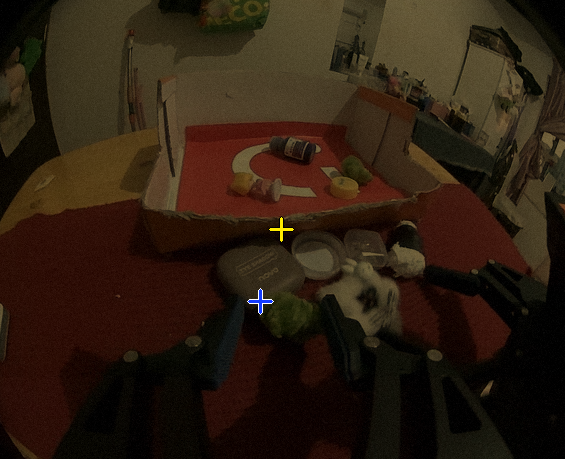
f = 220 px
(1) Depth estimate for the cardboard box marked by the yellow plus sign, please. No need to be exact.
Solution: 15 centimetres
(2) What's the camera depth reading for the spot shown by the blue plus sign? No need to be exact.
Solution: 12 centimetres
